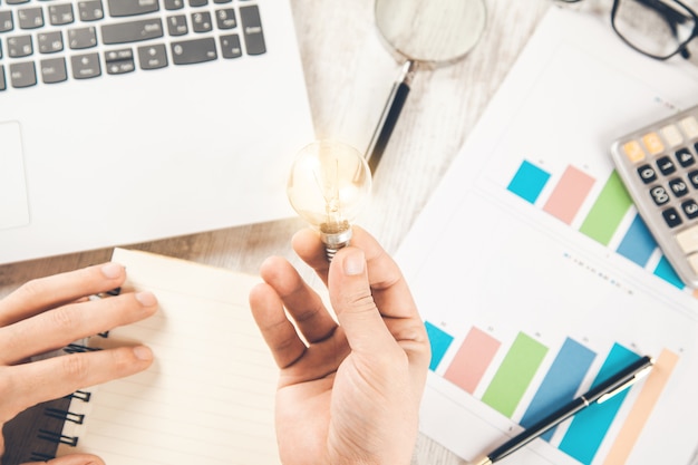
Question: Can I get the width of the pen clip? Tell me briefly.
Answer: About 0.004 m, judging by the image.

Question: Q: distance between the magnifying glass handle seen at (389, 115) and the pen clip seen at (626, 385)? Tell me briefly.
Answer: Around 0.217 m, point to point.

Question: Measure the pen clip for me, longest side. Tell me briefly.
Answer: Probably 0.039 m.

